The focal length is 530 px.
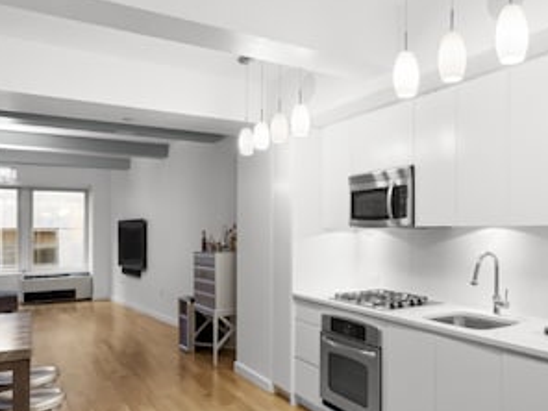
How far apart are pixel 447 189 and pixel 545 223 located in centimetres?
74

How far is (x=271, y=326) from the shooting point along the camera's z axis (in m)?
4.75

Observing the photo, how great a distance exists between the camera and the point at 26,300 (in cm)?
1104

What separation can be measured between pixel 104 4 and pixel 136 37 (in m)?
1.56

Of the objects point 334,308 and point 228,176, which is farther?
point 228,176

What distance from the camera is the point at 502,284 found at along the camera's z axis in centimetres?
308

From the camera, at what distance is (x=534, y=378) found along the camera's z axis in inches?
83.7

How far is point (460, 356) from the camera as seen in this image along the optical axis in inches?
101

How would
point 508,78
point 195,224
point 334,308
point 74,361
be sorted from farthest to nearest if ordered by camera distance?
point 195,224
point 74,361
point 334,308
point 508,78

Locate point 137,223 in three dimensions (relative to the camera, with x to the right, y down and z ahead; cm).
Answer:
(-230, 33, 1010)

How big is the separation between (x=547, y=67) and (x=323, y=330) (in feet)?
7.82

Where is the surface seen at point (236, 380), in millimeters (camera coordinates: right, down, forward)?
(-323, 1694, 5236)

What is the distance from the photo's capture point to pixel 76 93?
4.38m

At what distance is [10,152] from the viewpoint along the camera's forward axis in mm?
10016

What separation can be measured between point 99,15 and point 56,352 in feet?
17.4

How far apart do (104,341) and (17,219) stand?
5089mm

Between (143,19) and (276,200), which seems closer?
(143,19)

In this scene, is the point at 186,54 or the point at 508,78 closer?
the point at 508,78

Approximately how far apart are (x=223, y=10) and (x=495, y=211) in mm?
1704

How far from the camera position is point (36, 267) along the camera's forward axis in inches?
455

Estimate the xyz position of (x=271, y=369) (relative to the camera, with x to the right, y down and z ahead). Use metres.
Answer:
(0.01, 1.46, 4.75)

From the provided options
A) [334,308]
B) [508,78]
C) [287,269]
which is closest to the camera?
[508,78]

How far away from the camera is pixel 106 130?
6963 mm
